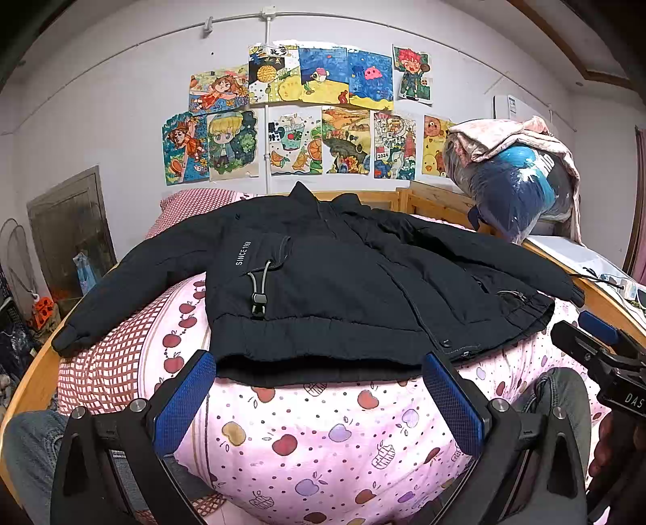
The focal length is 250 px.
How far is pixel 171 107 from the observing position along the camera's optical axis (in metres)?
0.876

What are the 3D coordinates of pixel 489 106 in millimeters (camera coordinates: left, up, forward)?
(-1124, 1151, 1057)

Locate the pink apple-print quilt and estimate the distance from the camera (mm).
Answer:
(323, 428), 140 mm

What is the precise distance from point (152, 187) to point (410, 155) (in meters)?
1.413

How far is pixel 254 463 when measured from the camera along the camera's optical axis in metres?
0.121

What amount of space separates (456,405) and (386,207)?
1.310 metres

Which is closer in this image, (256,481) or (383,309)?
(256,481)

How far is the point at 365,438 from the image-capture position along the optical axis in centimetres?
14.1

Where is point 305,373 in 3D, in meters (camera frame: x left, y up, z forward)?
(0.009, -0.064, 0.165)

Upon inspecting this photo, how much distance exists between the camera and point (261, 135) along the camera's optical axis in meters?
1.046

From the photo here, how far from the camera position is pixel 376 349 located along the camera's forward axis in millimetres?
187

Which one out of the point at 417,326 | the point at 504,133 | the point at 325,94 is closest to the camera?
the point at 417,326

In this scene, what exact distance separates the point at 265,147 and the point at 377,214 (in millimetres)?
754

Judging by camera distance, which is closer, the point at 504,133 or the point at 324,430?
the point at 324,430

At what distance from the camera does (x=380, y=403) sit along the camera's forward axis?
15.7 centimetres

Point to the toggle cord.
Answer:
[259,298]

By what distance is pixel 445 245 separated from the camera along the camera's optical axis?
19.20 inches

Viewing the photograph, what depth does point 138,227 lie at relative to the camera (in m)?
1.126

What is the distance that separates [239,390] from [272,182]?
117.4cm
